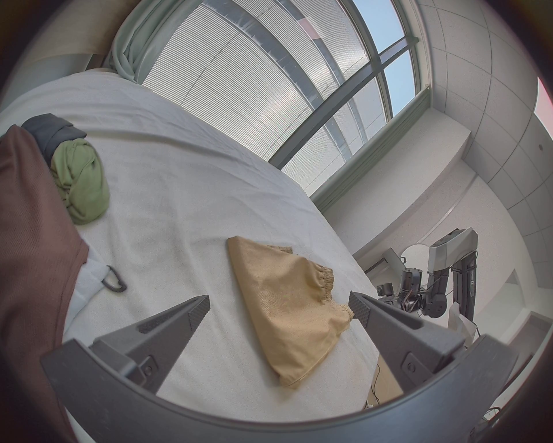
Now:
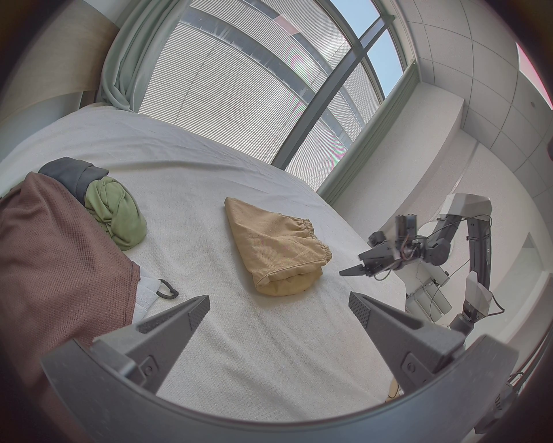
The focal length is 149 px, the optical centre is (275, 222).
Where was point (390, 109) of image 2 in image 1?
[396, 129]
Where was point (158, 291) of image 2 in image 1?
[104, 280]
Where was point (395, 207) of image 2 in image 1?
[384, 225]
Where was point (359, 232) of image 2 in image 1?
[344, 245]
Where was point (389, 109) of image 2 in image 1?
[395, 129]
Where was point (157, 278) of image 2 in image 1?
[105, 264]
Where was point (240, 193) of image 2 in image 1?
[228, 183]
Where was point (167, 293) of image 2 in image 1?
[114, 284]
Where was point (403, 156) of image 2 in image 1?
[400, 177]
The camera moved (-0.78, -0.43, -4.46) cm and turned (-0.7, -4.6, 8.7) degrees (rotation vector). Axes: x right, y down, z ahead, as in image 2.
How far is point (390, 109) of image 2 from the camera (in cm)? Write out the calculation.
Match in image 1: (396, 129)
Lens distortion: too large to triangulate
Estimated depth ≈ 141.1 cm
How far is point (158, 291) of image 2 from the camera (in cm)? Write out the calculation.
Match in image 1: (104, 280)
Lens distortion: too large to triangulate
Estimated depth ≈ 15.1 cm
